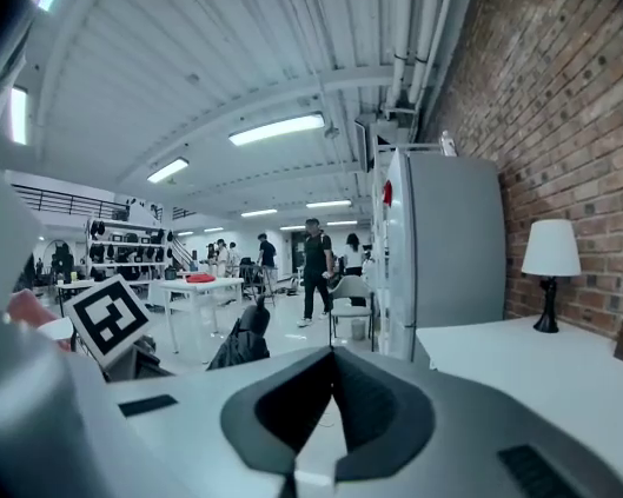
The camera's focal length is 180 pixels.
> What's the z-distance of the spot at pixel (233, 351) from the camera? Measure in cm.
18 centimeters
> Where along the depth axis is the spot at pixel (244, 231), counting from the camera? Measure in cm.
410 centimeters
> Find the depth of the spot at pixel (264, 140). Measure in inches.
105 inches
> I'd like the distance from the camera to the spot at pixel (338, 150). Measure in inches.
116 inches
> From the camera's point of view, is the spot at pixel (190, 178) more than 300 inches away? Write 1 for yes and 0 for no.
0
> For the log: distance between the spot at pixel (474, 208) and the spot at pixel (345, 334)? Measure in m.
2.03 meters
